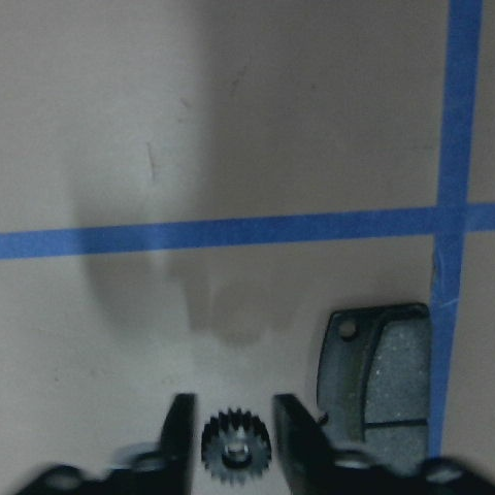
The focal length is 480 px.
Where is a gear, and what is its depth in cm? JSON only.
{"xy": [234, 437], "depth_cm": 16.0}
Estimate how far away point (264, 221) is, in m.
0.17
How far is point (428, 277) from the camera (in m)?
0.17
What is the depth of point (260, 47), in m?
0.15
